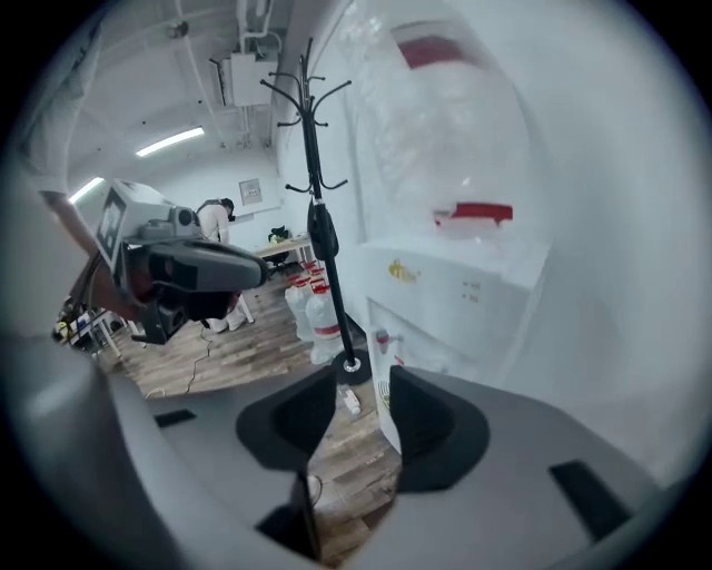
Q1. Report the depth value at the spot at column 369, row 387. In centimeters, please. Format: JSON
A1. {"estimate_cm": 85.5}

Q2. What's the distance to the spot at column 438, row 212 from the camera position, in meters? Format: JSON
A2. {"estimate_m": 0.214}

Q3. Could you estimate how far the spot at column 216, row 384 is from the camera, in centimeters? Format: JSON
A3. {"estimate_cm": 93.6}

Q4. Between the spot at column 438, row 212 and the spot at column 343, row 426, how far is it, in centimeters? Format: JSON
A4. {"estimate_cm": 94.0}

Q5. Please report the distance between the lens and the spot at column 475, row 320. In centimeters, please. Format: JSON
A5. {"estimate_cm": 14.9}

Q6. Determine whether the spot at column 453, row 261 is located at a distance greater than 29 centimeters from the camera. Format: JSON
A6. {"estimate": false}

